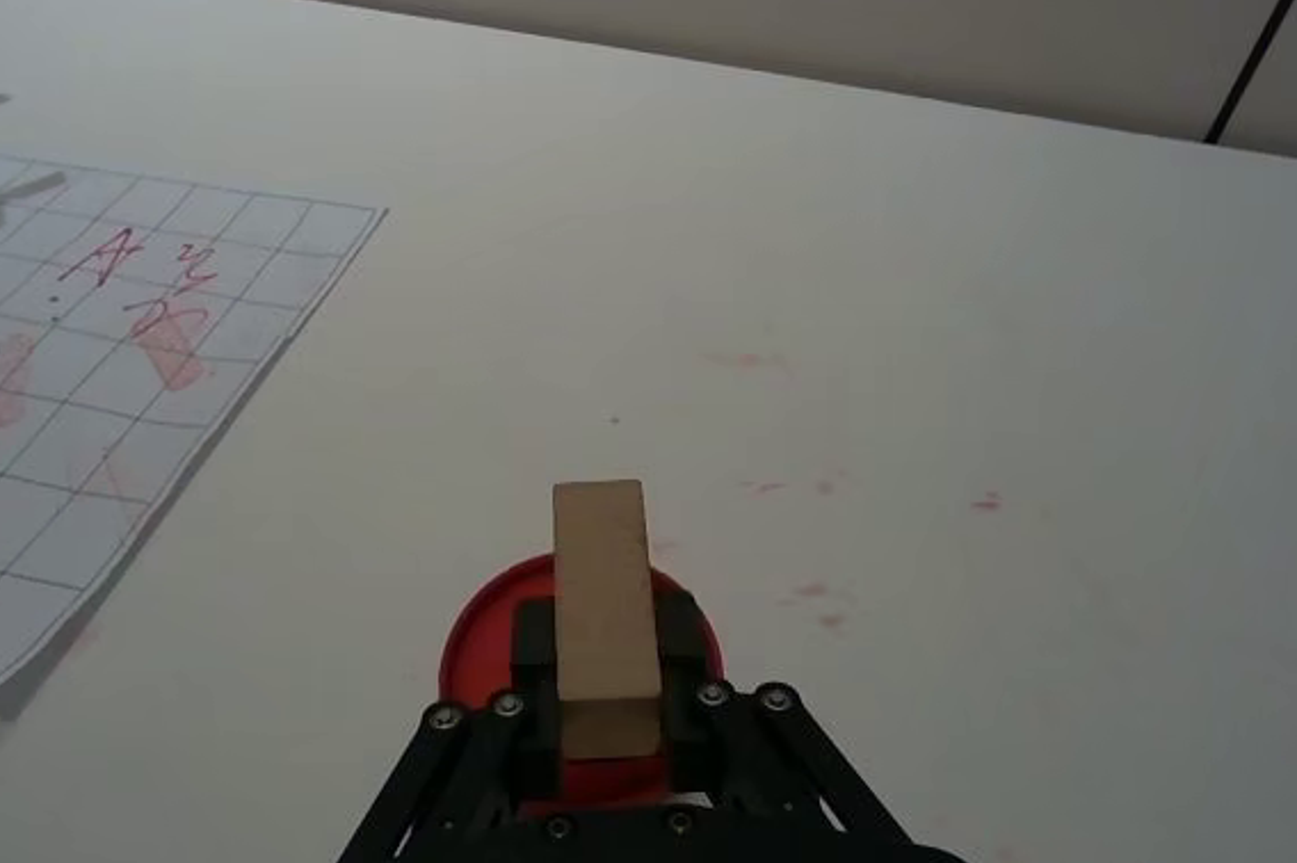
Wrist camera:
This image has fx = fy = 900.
From end to end, how long is the stamp at (603, 617) (metres)? Leave out the unit. Answer: 0.050
For the stamp at (603, 617), is its width over 0.033m? Answer: no
Could you check which is nearer to the camera, the stamp at (603, 617) or the white table at (880, 300)? Answer: stamp
